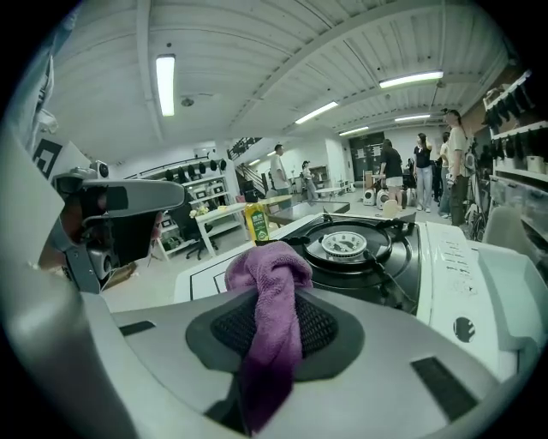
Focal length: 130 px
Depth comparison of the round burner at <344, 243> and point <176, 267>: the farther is point <176, 267>.
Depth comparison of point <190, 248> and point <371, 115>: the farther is point <371, 115>.
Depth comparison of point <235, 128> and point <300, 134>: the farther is point <300, 134>.
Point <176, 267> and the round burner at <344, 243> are 2.8 meters apart.
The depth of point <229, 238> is 2.8 meters.
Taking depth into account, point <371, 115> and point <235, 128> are 4.6 meters apart.
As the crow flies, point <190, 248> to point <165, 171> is 1.8 meters.
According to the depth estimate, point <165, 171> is 2.1 meters from the camera.
